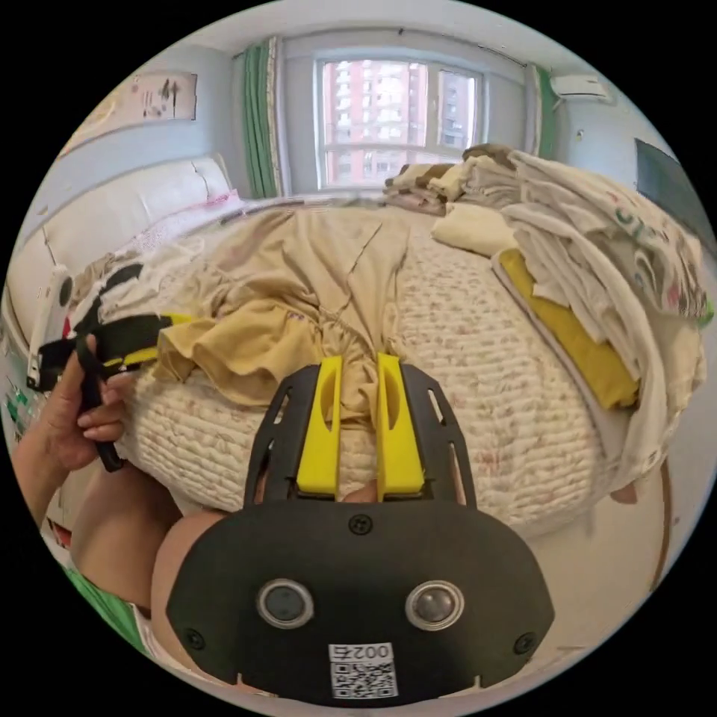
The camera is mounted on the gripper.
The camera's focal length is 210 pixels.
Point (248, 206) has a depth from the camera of 119 cm.
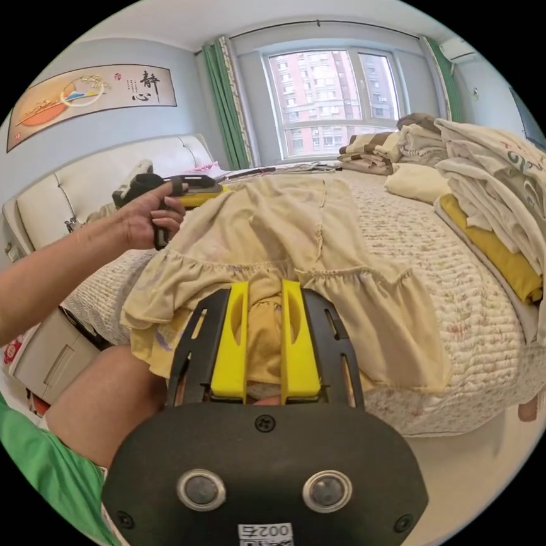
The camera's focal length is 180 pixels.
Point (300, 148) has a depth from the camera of 236 cm.
